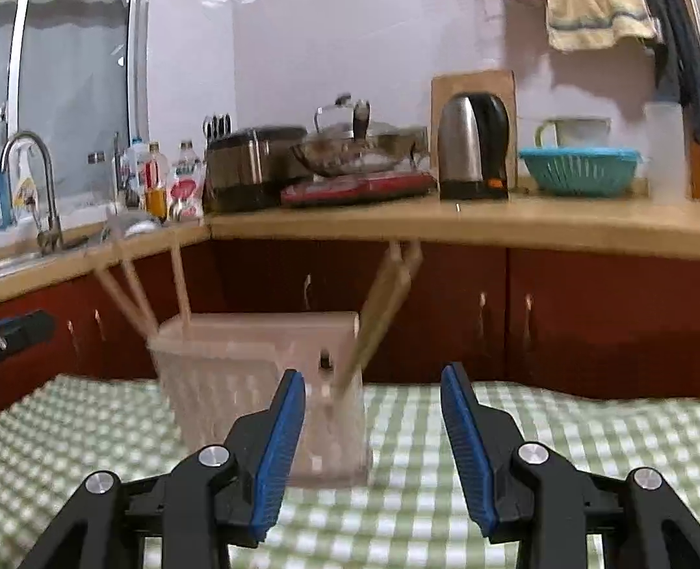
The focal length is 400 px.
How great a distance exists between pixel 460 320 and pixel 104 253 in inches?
28.32

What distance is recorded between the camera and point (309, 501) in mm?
313

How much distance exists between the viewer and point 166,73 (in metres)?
1.323

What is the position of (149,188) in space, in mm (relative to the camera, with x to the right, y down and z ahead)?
(-671, -317, 1188)

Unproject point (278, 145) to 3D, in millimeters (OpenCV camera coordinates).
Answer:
(-201, -383, 1050)

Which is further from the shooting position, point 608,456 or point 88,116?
point 88,116

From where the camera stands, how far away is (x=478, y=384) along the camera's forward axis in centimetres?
51.1

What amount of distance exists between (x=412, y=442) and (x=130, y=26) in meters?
1.810

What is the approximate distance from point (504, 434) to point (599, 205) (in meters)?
0.676

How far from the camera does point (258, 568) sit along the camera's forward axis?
240mm

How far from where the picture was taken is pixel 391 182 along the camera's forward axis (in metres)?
0.875

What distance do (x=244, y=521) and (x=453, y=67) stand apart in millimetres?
1230

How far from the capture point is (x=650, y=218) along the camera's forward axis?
18.02 inches

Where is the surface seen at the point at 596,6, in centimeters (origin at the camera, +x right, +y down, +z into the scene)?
(59.9, -69.2, 66.5)

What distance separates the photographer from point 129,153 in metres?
1.192

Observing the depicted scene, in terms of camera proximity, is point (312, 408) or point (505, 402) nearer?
point (312, 408)

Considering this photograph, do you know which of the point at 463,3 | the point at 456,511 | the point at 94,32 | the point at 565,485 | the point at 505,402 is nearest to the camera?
the point at 565,485

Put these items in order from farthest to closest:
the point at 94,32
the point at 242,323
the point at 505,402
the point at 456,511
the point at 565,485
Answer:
the point at 94,32 → the point at 505,402 → the point at 242,323 → the point at 456,511 → the point at 565,485

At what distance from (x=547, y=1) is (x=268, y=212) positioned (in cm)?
91.4

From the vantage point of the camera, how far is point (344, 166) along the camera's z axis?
2.994ft

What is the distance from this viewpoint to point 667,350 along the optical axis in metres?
0.432

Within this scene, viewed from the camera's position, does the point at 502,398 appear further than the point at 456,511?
Yes

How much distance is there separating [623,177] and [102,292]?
1.121 m
